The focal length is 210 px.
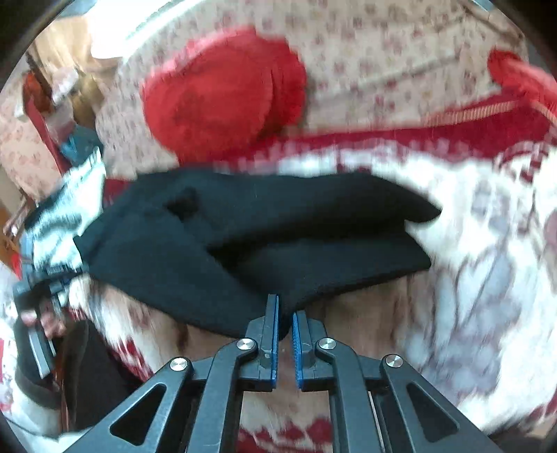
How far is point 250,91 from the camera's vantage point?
13.15 inches

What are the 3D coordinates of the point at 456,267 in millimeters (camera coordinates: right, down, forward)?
(152, 18, 138)

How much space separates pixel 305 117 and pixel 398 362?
482mm

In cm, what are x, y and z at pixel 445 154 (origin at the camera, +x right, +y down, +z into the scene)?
(23.1, -12.9, 21.4)

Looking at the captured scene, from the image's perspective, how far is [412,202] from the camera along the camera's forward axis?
139mm

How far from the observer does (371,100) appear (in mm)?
348

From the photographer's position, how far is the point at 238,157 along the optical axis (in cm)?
36.3

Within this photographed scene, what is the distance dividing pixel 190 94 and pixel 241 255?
398 mm

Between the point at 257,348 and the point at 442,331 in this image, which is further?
the point at 442,331

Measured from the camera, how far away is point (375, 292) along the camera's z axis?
0.514ft

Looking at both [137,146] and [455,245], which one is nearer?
[455,245]

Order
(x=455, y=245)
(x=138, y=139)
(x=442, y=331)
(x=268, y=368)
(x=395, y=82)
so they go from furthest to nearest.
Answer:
(x=138, y=139) > (x=395, y=82) > (x=455, y=245) > (x=442, y=331) > (x=268, y=368)

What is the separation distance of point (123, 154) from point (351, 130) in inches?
31.77

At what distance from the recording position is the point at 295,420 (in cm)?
13.2

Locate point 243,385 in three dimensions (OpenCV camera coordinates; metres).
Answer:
(-0.013, 0.051, 0.067)

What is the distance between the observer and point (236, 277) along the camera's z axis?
17.2cm

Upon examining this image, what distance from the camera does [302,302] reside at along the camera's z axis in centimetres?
11.7

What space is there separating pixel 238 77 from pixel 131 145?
0.551m

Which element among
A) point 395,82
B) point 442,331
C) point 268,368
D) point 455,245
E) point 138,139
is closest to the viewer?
point 268,368

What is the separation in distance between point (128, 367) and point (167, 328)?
0.129 m

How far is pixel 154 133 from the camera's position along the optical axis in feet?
1.439

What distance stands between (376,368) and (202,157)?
49.8 centimetres
